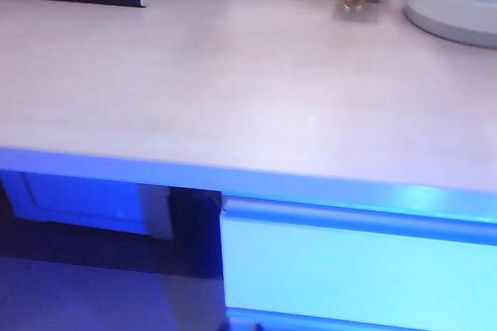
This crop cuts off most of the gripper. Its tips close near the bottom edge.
Would moving the gripper 5 inches in its pointing direction leave it still before the glowing white drawer @ <405, 269>? Return a boolean.
=> True
Tell me which way, left or right, the TCP should go for the glowing white drawer @ <405, 269>.
=> Right!
